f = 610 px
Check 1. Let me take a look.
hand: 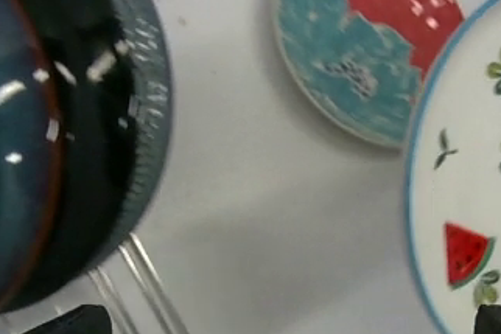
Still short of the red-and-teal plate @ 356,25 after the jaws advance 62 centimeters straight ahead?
no
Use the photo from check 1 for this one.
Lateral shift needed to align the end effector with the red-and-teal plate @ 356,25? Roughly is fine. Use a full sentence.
The lateral offset of the red-and-teal plate @ 356,25 from the gripper fingertips is 4 centimeters right.
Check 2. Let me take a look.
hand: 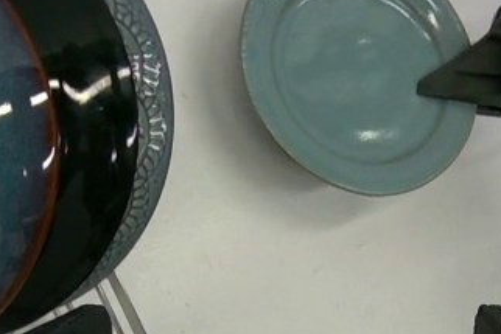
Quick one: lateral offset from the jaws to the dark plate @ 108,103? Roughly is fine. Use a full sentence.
The arm's lateral step to align the jaws with the dark plate @ 108,103 is 8 centimeters left.
